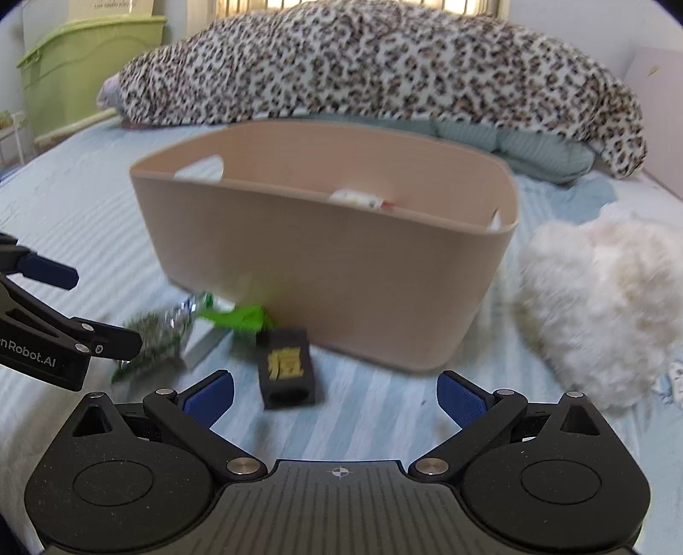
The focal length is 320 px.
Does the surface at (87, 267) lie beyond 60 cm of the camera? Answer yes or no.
no
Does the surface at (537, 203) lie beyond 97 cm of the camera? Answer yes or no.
no
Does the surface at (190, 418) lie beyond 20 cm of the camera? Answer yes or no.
no
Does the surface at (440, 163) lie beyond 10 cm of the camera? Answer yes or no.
yes
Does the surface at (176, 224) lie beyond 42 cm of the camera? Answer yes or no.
no
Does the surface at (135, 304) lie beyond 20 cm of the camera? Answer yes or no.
yes
